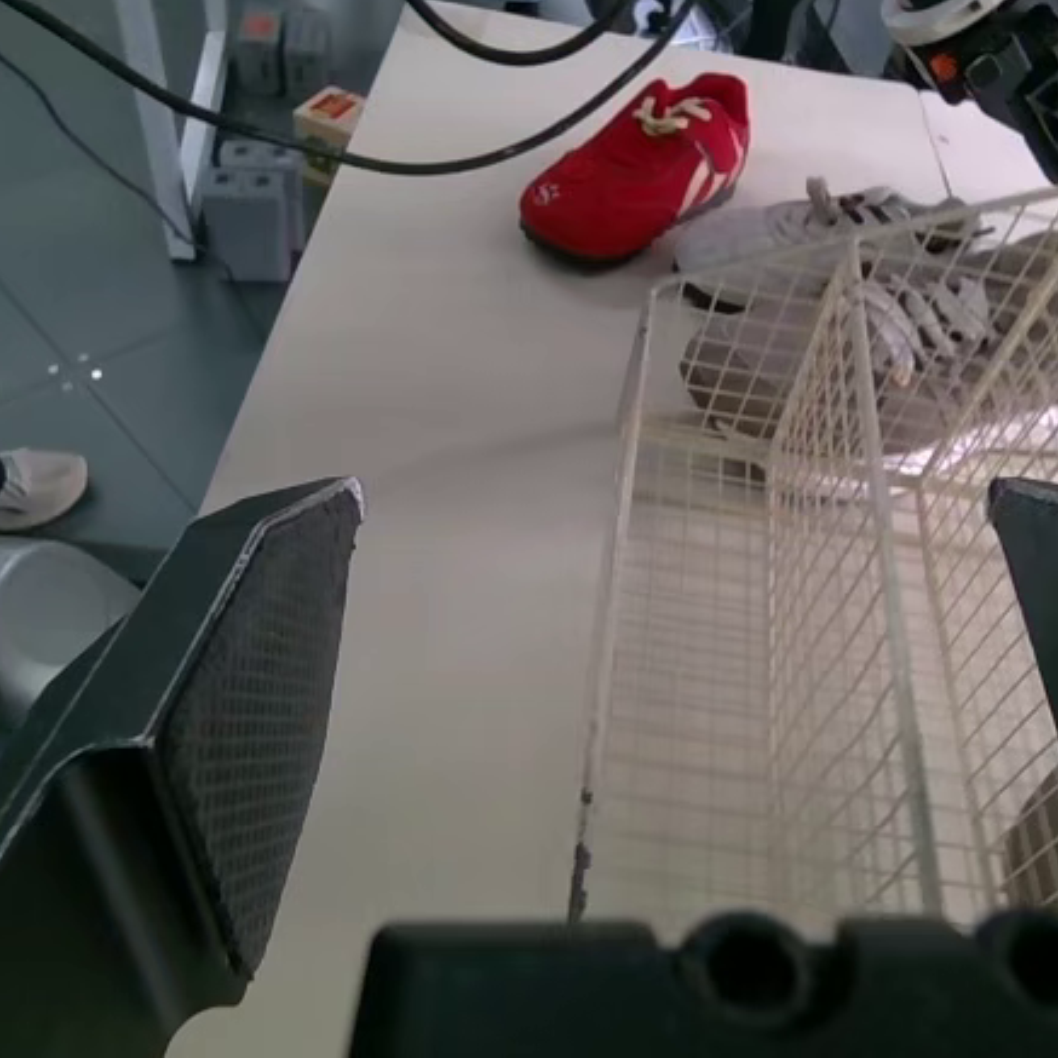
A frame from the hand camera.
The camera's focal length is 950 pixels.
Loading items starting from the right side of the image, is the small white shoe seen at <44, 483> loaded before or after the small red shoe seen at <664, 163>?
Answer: After
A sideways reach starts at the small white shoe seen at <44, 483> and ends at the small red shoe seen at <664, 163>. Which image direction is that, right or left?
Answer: Right
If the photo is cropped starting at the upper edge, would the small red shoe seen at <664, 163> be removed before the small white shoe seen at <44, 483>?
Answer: Yes
